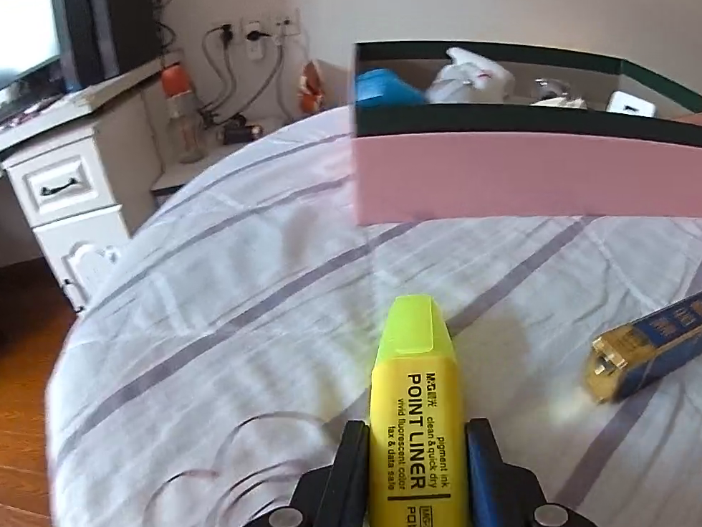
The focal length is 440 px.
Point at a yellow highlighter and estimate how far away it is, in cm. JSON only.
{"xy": [416, 497], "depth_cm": 9.8}
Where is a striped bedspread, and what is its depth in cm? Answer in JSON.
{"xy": [213, 374], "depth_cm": 13.7}
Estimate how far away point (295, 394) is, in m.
0.132
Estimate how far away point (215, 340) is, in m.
0.149
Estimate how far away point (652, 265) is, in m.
0.187
